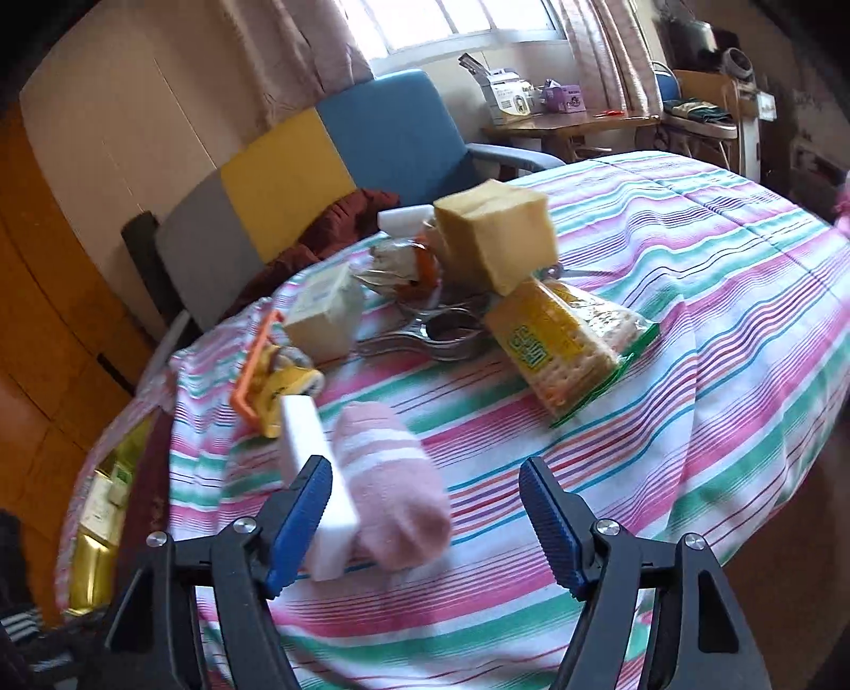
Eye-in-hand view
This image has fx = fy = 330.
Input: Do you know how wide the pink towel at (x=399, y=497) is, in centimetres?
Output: 4.1
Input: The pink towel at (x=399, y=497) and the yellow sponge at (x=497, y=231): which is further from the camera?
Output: yellow sponge
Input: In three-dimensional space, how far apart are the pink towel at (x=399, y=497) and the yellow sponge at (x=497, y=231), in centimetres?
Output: 17.5
